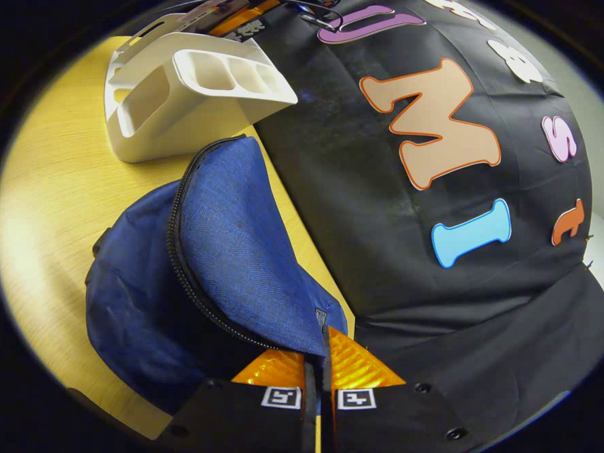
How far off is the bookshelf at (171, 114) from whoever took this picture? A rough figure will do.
15 centimetres
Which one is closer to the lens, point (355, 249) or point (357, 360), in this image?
point (357, 360)
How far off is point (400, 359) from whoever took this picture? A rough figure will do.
62 centimetres
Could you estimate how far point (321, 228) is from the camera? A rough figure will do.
64 centimetres
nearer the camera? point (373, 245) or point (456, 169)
point (456, 169)
